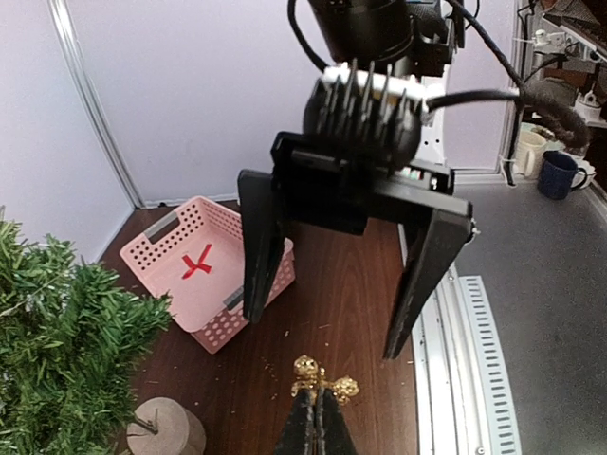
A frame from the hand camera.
### Give me the range from the camera to the spot at pixel (550, 405).
11.6 inches.

### Please determine how far apart the spot at pixel (225, 54) and the spot at pixel (570, 237) are.
31.9 inches.

### Estimate how far the spot at pixel (550, 405) lies from the spot at pixel (137, 116) in the physical scene.
39.7 inches.

### what depth is the spot at pixel (245, 161) at
30.3 inches.

### Is the spot at pixel (137, 116) further back in the scene than the spot at pixel (369, 399)? Return a boolean.
True

### Can you estimate how far the spot at pixel (245, 161) is from the spot at pixel (369, 399)?
24.2 inches.

### Does the spot at pixel (177, 217) sit beyond the 20 inches mark from the camera? Return a boolean.
True

### If I'm looking through this camera, how far away is the spot at pixel (225, 54)?
23.2 inches.

